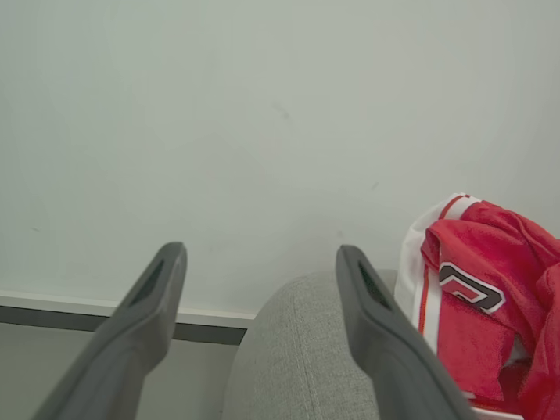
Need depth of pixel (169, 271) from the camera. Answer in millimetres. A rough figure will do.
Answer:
93 mm.
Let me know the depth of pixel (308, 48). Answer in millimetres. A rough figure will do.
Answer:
510 mm.
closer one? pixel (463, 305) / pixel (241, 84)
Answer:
Pixel (463, 305).
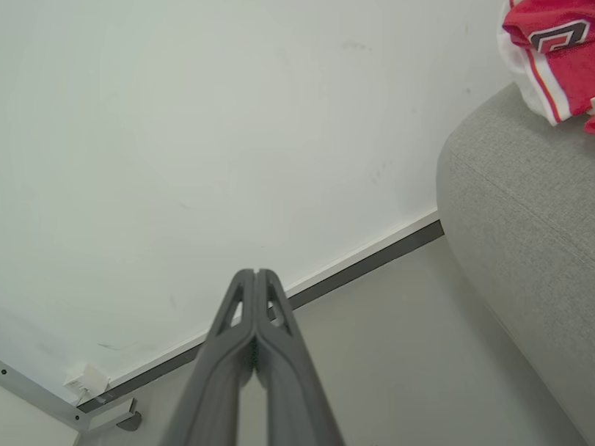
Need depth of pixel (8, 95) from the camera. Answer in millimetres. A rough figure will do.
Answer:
608 mm.
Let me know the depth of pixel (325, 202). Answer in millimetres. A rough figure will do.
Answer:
762 mm.
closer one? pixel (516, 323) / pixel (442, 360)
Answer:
Pixel (516, 323).
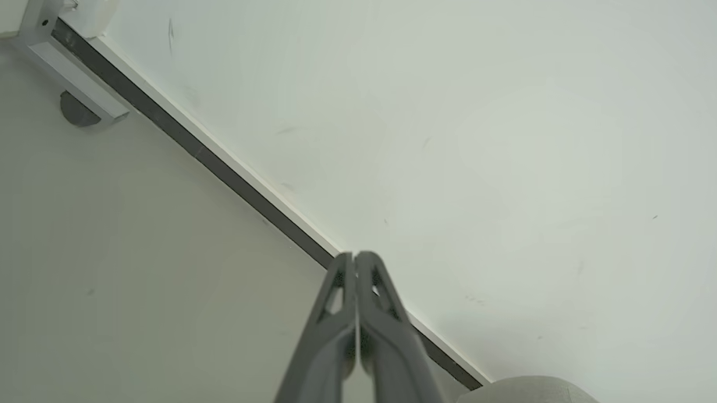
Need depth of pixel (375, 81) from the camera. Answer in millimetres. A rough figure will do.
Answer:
696 mm.
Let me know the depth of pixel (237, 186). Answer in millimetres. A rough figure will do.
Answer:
827 mm.
